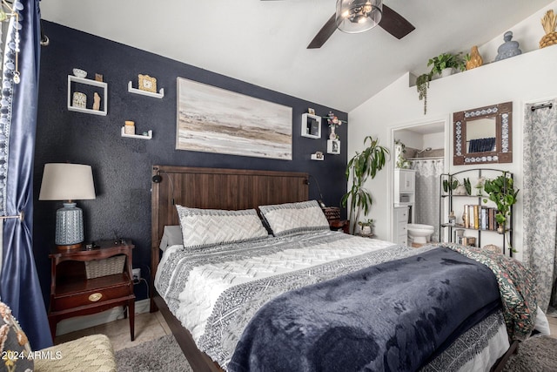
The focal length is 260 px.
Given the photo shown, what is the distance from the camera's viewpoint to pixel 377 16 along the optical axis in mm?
1812

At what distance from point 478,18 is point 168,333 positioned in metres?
4.49

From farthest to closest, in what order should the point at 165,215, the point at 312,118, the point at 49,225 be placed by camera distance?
the point at 312,118 > the point at 165,215 > the point at 49,225

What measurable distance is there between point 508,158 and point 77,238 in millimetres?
4280

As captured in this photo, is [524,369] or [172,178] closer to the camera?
[524,369]

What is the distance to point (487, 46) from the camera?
3.36 meters

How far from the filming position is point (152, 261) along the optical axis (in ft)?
8.15

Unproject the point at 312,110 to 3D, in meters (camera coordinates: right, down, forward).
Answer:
(0.50, -1.13, 3.94)

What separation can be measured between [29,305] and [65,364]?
2.64 feet

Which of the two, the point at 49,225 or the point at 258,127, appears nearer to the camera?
the point at 49,225

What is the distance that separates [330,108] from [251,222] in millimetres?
2553

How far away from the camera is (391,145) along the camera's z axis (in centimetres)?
399

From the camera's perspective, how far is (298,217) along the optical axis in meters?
2.95

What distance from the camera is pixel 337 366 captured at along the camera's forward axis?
84 centimetres

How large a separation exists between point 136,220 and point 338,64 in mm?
2910

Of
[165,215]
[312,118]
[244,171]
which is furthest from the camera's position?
[312,118]

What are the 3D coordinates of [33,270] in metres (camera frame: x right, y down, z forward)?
(-1.47, 0.51, 1.58)

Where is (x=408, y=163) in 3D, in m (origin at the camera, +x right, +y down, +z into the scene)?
(2.72, -0.47, 5.50)

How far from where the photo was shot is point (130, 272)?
2111 mm

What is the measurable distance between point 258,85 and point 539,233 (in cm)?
358

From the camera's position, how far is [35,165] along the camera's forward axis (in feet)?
6.69

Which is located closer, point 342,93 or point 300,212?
point 300,212

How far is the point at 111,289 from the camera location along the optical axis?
201 cm
